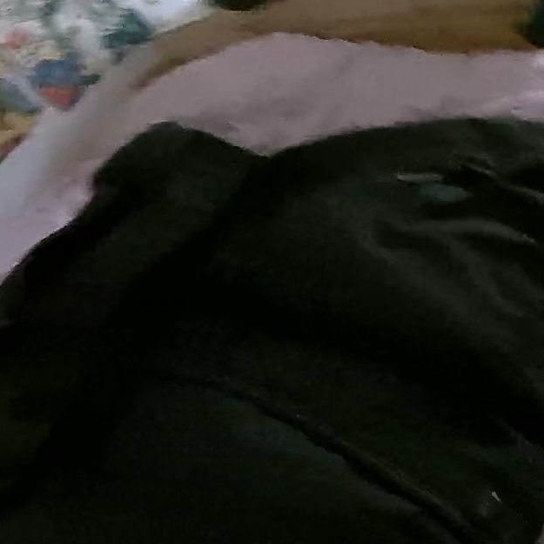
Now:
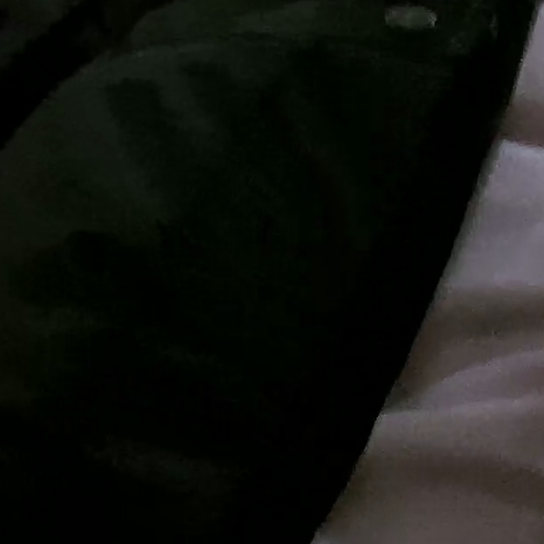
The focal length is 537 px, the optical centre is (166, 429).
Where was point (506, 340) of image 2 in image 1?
out of view
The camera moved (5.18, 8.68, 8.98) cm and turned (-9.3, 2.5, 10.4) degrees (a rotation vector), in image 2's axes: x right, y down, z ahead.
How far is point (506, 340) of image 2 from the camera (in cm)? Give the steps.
Match in image 1: out of view, so can't triangulate
Depth by eye ≈ 11.4 cm
